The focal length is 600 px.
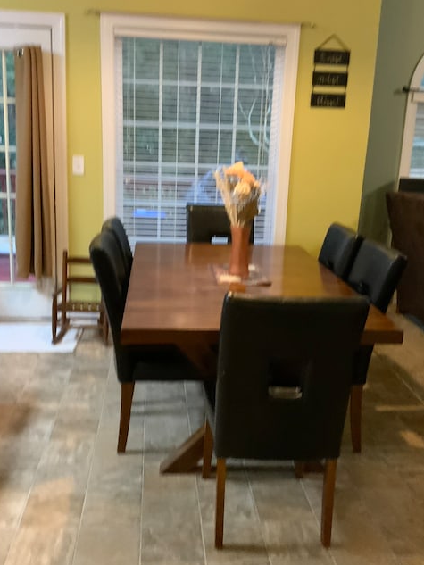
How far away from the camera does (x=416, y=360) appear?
12.9 feet

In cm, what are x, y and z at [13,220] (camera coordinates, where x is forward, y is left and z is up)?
(426, 139, 43)

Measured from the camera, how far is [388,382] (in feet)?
11.6

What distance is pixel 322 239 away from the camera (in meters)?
4.49

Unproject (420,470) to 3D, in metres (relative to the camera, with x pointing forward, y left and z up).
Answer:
(2.61, -0.91, -0.82)

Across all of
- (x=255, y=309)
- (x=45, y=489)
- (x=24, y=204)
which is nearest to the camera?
(x=255, y=309)

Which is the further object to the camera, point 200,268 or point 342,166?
point 342,166

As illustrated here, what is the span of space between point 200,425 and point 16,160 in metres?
2.24

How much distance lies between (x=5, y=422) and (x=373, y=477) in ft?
5.67

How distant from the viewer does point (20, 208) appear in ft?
13.2

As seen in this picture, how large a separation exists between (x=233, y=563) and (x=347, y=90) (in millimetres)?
3306

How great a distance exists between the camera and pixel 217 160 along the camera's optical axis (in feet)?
14.3

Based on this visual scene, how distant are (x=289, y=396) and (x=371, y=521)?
0.69 metres

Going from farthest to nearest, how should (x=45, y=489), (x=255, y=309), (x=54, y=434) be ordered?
(x=54, y=434)
(x=45, y=489)
(x=255, y=309)

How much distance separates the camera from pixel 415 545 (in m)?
2.13

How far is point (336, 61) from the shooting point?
4169 millimetres

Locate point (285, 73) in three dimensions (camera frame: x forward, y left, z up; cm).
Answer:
(416, -50, 143)

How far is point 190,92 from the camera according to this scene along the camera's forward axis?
4191 millimetres

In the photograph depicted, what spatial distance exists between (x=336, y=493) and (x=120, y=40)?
3147 mm

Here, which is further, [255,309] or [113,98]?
[113,98]

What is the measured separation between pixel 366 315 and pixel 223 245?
68.4 inches

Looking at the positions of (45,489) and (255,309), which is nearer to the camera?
(255,309)

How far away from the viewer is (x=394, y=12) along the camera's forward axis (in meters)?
5.00
